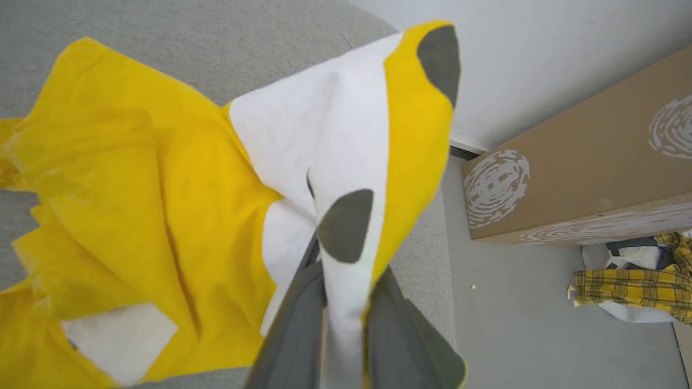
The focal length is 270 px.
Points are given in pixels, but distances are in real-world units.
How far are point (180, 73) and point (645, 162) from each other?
26.73 inches

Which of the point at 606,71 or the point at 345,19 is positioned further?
the point at 606,71

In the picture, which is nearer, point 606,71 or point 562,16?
point 562,16

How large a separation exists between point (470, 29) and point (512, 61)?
0.367 feet

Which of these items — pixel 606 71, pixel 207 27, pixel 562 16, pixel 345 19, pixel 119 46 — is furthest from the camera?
pixel 606 71

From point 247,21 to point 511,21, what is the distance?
1.338 ft

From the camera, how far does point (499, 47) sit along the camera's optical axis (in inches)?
17.70

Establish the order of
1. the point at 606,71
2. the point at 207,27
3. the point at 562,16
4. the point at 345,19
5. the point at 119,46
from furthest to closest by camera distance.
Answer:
the point at 606,71 → the point at 562,16 → the point at 345,19 → the point at 207,27 → the point at 119,46

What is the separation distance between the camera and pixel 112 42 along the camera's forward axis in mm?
185

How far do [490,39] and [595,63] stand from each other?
0.215m

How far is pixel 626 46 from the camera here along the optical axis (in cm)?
42.7

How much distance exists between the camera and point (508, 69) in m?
0.489

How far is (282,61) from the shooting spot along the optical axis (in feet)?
0.816

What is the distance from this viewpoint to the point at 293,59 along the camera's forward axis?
25.6 centimetres

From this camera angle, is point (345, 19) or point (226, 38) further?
point (345, 19)

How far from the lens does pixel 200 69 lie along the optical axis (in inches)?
8.16

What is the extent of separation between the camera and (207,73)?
0.209 metres

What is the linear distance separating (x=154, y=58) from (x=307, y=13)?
0.598 ft

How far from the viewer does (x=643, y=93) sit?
0.444m

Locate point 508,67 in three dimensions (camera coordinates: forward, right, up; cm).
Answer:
(48.5, 30.0, 27.4)

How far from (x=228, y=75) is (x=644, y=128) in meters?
0.655

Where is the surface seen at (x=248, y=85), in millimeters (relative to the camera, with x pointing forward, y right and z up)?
(223, -82, 110)

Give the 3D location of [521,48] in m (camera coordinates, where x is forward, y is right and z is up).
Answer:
(0.448, 0.301, 0.288)
